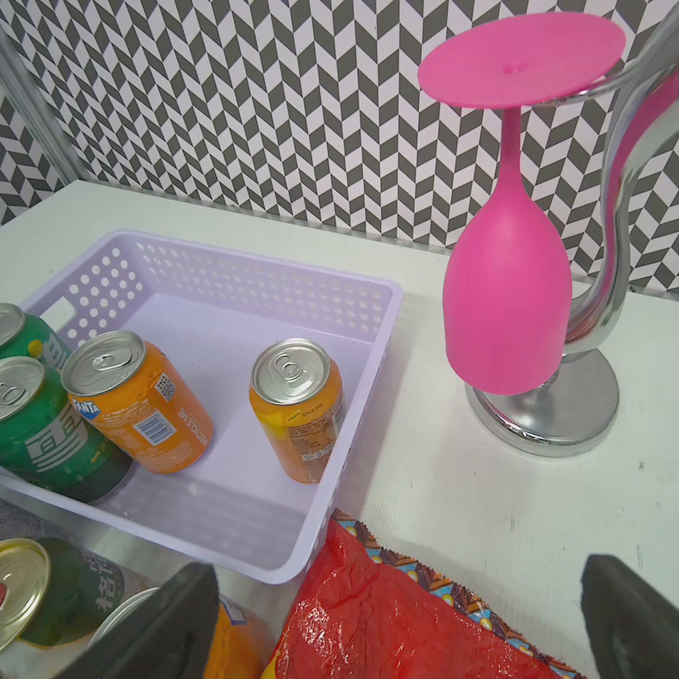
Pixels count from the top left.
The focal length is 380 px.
<question>How far is the Fanta can from me, looking through this camera? Answer in centimeters. Tell me briefly.</question>
<answer>It's about 26.7cm away.</answer>
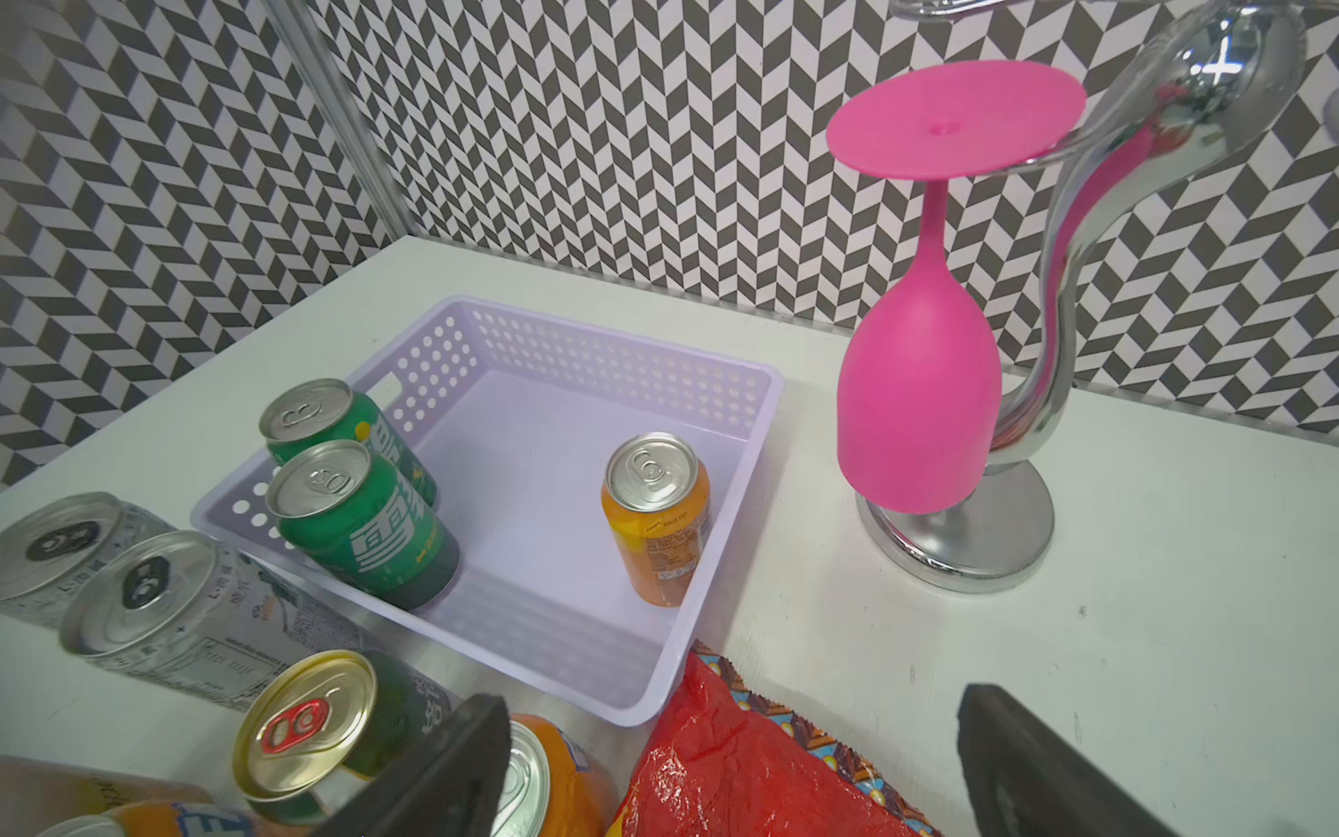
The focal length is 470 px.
<question>How far is the chrome stand from me, looking through this camera? Answer in centimeters. Tell me briefly.</question>
<answer>It's about 34.2cm away.</answer>
